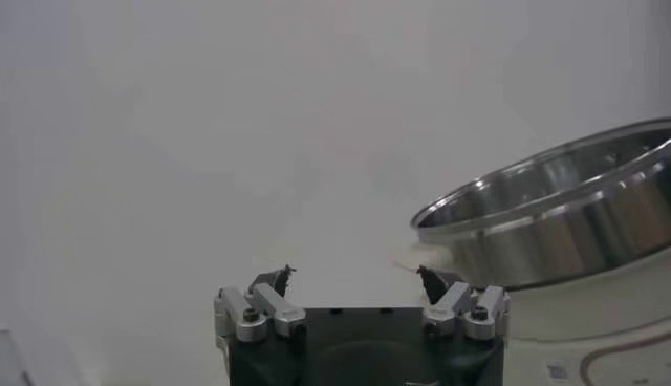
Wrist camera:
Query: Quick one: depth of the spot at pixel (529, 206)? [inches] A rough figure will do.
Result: 12 inches
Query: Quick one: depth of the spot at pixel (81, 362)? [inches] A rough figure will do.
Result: 23 inches
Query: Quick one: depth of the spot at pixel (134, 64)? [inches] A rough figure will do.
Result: 23 inches
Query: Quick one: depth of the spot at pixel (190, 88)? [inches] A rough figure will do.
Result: 24 inches
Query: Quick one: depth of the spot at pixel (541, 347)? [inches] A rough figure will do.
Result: 13 inches
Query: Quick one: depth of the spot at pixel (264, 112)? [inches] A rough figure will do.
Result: 25 inches
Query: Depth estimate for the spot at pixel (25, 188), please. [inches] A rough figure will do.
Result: 22 inches
